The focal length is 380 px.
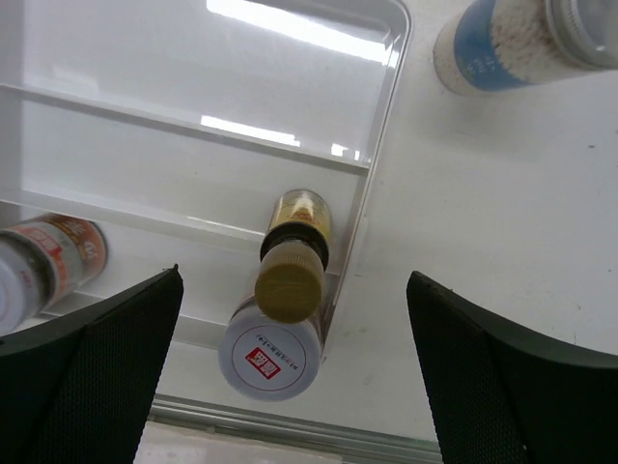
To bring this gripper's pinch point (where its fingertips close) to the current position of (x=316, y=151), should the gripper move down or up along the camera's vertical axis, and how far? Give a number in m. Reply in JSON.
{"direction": "up", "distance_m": 0.082}

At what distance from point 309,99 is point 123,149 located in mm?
147

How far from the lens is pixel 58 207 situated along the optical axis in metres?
0.297

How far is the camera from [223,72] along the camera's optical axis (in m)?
0.273

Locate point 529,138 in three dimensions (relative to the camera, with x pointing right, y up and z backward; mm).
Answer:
(171, 77, -290)

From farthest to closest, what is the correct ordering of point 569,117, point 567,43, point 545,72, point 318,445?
point 318,445
point 569,117
point 545,72
point 567,43

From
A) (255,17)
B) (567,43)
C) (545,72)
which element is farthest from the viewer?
(255,17)

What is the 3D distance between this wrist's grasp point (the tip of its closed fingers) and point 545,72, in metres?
0.152

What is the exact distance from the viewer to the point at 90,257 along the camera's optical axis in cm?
28.5

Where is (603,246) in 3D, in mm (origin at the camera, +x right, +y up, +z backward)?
(247, -8, -315)

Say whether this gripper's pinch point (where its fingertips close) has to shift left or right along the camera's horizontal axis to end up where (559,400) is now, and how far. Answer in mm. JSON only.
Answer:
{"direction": "right", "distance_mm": 46}

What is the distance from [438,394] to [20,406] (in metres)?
0.104

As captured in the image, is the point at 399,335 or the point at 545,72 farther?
the point at 399,335

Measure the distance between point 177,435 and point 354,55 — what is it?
37.2cm

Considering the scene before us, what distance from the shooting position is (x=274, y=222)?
0.720ft

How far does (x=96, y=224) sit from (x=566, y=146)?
379 millimetres

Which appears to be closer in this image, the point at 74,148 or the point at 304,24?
the point at 304,24

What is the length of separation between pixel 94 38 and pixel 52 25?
29 millimetres

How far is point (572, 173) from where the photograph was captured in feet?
0.976

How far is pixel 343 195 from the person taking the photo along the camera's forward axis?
29.8cm

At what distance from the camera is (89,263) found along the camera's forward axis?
28.4cm

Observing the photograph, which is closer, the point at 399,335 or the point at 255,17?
the point at 255,17

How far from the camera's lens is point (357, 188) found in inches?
11.67

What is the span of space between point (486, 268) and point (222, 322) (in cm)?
23.1

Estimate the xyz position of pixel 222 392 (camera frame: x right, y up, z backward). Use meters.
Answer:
(-0.082, -0.147, -0.356)

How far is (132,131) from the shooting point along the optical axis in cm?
28.5

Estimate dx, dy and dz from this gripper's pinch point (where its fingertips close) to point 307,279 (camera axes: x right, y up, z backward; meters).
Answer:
(0.006, 0.000, -0.002)
